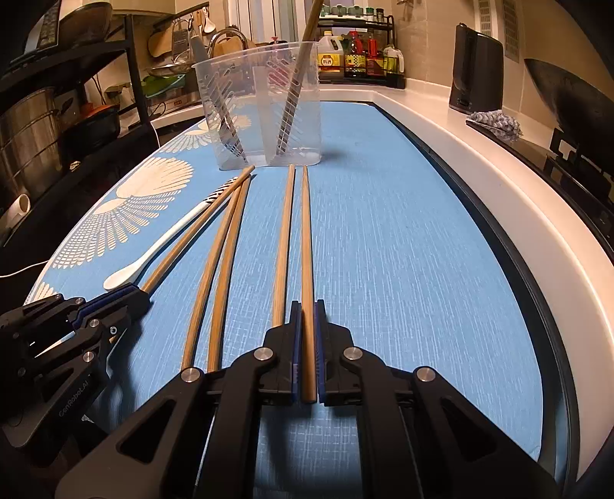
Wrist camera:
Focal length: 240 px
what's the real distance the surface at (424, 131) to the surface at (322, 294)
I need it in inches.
12.0 inches
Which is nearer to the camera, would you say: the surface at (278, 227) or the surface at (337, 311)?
The surface at (337, 311)
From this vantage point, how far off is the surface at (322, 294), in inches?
5.5 inches
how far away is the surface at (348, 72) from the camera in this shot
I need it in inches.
32.9 inches
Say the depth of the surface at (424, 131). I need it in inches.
11.4 inches
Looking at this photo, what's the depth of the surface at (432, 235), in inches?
6.9 inches
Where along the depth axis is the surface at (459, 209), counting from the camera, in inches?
7.9 inches
